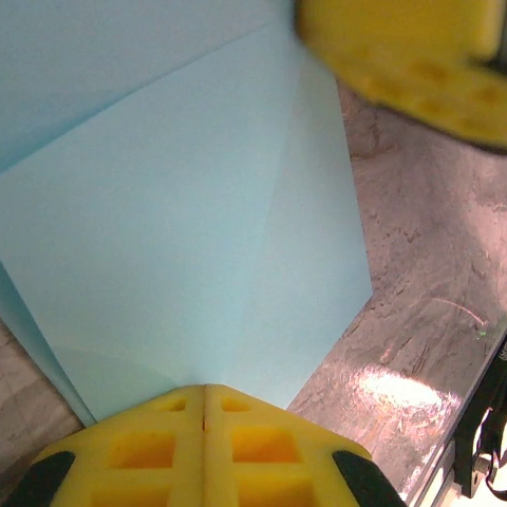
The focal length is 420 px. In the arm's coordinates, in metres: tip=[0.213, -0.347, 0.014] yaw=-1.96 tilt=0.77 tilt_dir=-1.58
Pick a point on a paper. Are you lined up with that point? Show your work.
Paper: at (148, 235)
Going straight down, the gripper lands at: (193, 406)
Gap right in the picture ≈ -0.013 m
Gap up in the picture ≈ 0.041 m
Picture right, in the arm's axes = (cos(yaw), sin(yaw)) = (cos(-1.96), sin(-1.96)) = (-0.379, -0.925)
Picture up, in the arm's axes = (-sin(yaw), cos(yaw)) = (0.925, -0.379)
Move = gap right × picture right + gap up × picture up = -0.013 × (-0.379, -0.925) + 0.041 × (0.925, -0.379) = (0.043, -0.004) m
Target = tip + move = (0.213, -0.347) + (0.043, -0.004) = (0.256, -0.351) m
Length of the move = √(0.043² + (-0.004)²) = 0.043 m
Lined up (within 0.02 m)? 0.043 ≥ 0.02, so no
